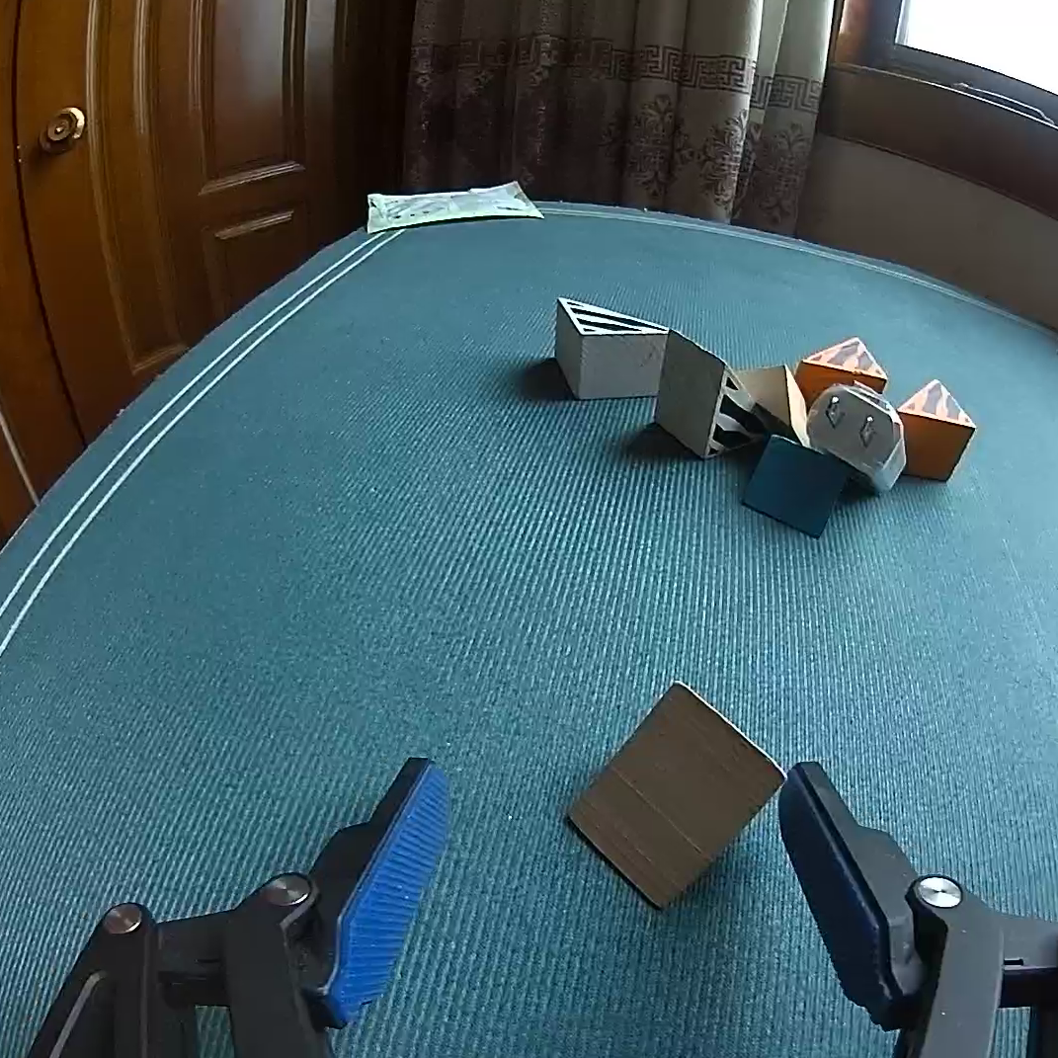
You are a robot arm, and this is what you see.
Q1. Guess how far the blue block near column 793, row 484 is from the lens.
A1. 19.1 cm.

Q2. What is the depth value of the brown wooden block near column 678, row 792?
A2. 11.2 cm.

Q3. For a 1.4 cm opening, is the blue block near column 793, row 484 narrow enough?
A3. No.

